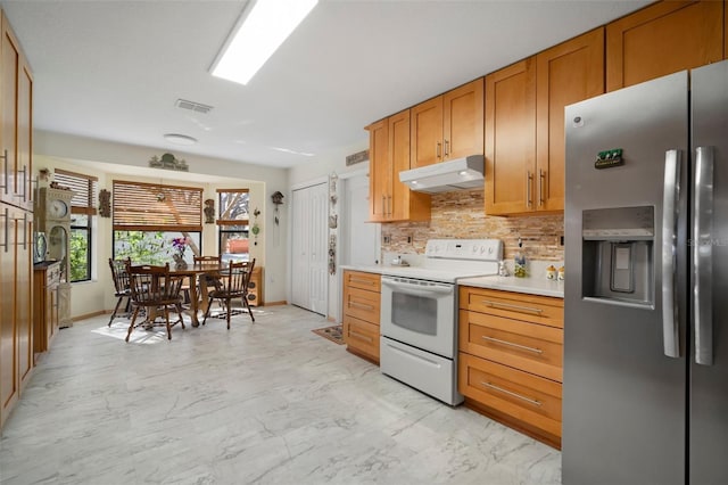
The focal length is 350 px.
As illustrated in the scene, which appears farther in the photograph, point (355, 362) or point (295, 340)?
point (295, 340)

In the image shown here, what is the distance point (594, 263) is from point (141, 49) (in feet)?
10.2

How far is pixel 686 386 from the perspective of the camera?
52.9 inches

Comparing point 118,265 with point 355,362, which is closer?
point 355,362

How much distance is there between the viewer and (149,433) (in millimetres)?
2129

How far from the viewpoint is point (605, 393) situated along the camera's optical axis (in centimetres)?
155

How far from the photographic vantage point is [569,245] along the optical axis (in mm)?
1667

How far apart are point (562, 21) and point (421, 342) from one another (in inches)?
90.2

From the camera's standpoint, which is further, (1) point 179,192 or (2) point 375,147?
(1) point 179,192

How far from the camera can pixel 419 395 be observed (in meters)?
2.70

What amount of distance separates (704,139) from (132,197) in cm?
678

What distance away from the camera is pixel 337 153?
5.08 meters

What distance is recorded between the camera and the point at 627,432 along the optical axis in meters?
1.49

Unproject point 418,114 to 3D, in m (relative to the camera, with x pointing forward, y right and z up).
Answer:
(3.31, 0.51, 1.20)

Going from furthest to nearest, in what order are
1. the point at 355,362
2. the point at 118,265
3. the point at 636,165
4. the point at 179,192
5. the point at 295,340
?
the point at 179,192 → the point at 118,265 → the point at 295,340 → the point at 355,362 → the point at 636,165

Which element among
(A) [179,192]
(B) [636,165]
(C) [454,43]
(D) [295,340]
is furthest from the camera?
(A) [179,192]

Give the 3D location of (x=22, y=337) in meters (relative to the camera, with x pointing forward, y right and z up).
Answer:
(2.56, -2.49, -0.69)

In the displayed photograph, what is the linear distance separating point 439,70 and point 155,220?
5384 millimetres

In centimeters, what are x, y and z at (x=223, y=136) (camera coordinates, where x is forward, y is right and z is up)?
(448, -179, 135)

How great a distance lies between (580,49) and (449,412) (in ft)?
8.26

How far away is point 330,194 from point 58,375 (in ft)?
11.7

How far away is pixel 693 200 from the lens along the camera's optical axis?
4.31ft

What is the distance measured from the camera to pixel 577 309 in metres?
1.65
